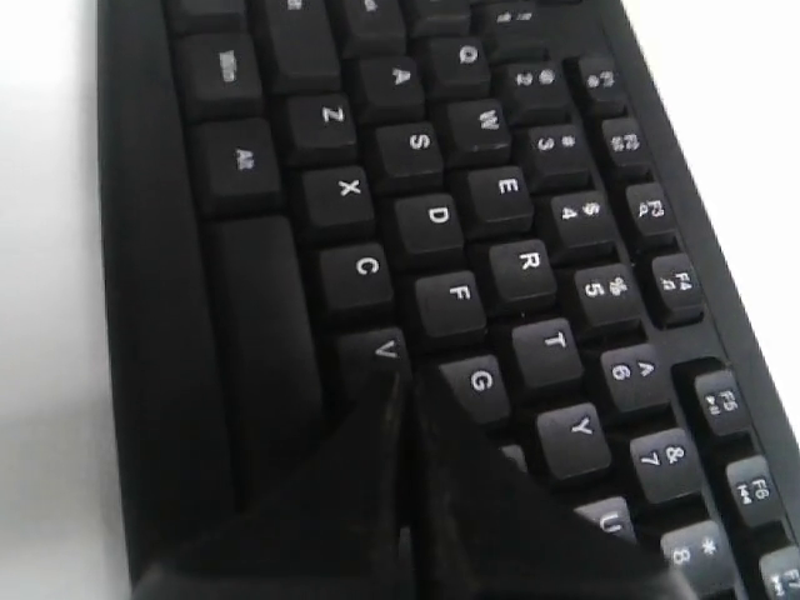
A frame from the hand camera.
Approach-axis distance from fingertips to the keyboard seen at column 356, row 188, please.
Options: 52 mm | 36 mm | 25 mm | 75 mm
Answer: 36 mm
What's the left-right and up-down distance between where the gripper is pointing and the keyboard?
Options: left by 11 mm / up by 43 mm | left by 11 mm / down by 43 mm
Answer: left by 11 mm / up by 43 mm
